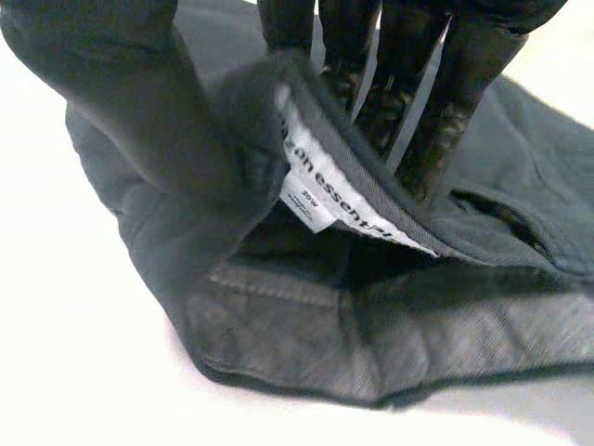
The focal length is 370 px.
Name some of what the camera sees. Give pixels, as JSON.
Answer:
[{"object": "waistband", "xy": [371, 218]}, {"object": "white label", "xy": [311, 199]}]

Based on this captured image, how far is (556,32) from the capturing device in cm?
57.1
